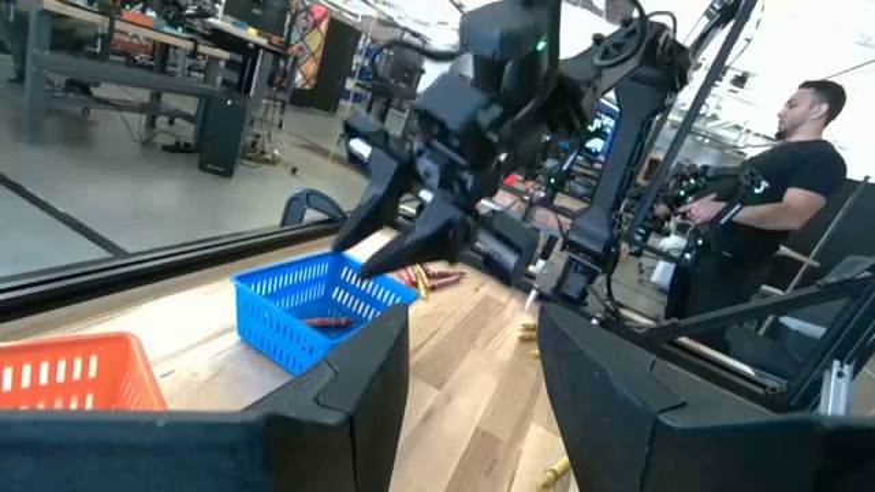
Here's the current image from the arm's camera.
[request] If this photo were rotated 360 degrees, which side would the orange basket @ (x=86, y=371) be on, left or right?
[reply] left
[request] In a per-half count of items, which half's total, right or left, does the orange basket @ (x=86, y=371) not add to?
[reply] right
